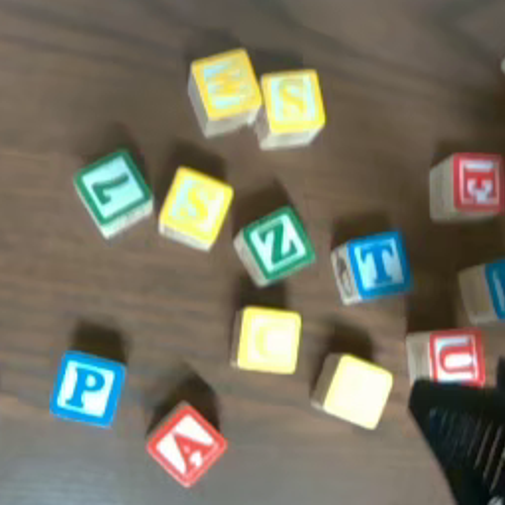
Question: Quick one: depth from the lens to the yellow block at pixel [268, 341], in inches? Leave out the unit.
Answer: 12.8

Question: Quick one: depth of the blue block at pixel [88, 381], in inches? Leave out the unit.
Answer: 12.3

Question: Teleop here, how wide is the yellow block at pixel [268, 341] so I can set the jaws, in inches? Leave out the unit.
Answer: 1.2

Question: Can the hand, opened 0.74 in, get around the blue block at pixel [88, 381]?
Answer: no

